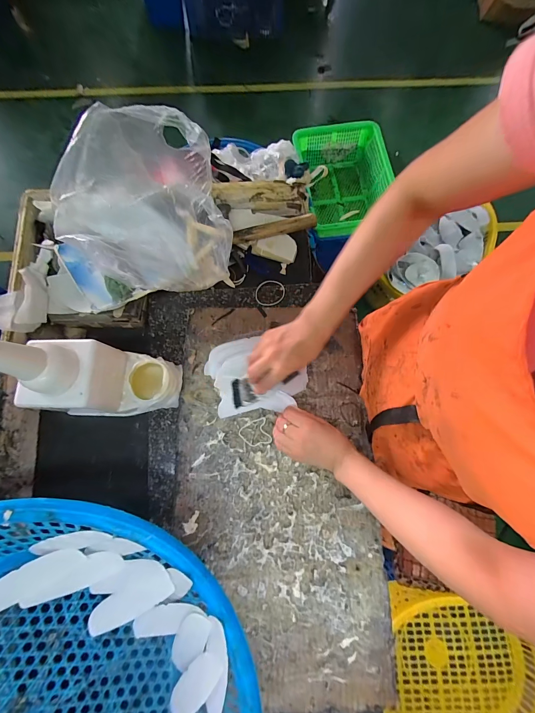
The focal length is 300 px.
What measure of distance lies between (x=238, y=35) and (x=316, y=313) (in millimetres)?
2215

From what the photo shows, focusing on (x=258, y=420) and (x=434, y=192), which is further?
(x=258, y=420)

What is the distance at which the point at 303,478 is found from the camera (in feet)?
1.629

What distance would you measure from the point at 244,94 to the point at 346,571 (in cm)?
210.7

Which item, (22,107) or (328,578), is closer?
(328,578)

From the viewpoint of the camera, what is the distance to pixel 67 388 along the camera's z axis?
1.371 feet

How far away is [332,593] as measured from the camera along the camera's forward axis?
1.498 feet

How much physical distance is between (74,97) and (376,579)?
2286 millimetres

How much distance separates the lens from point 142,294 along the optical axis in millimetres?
538

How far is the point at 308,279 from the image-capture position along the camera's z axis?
617 mm

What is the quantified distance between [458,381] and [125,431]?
0.517 metres

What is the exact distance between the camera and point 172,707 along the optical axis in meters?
0.409

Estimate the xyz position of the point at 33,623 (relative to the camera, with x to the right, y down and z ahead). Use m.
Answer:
(-0.306, 0.350, 0.391)

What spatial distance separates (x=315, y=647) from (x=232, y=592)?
14.2 cm

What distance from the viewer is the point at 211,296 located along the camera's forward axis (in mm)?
583

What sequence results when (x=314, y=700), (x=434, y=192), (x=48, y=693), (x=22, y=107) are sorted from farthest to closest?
(x=22, y=107)
(x=314, y=700)
(x=48, y=693)
(x=434, y=192)

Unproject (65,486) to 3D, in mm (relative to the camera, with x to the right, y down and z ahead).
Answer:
(-349, 225, 517)

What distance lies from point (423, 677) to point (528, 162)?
4.034 ft

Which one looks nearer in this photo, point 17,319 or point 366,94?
point 17,319

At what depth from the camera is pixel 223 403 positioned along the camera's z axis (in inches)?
20.52

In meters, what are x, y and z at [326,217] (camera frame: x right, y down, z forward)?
(0.210, -0.492, 1.058)

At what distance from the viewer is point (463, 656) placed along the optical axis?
85.0cm

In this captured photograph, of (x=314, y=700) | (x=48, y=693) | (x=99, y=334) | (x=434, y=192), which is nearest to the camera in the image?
(x=434, y=192)
